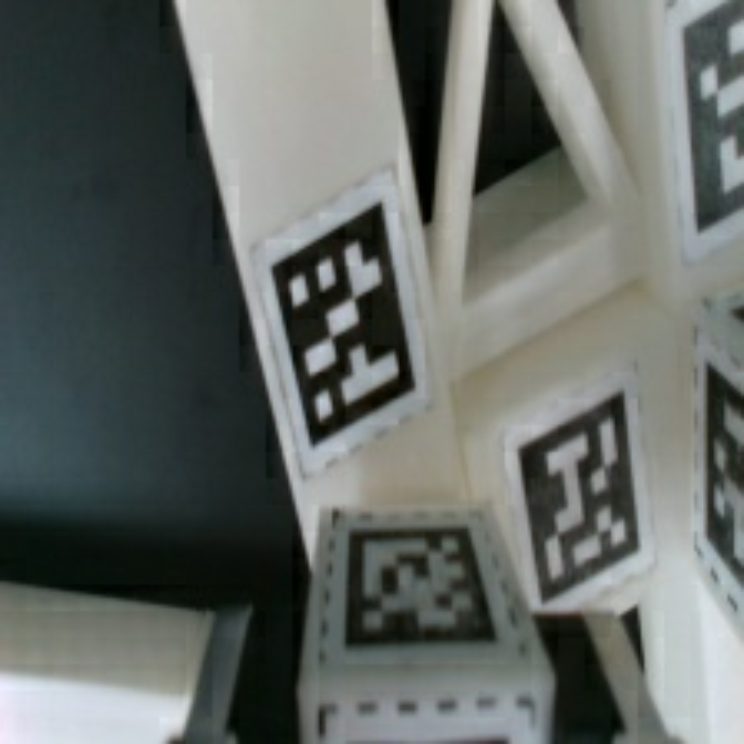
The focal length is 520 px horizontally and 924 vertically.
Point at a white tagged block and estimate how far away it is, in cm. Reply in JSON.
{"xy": [340, 313], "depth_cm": 9.0}
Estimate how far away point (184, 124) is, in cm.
17.8
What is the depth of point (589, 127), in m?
0.096
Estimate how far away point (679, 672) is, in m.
0.121
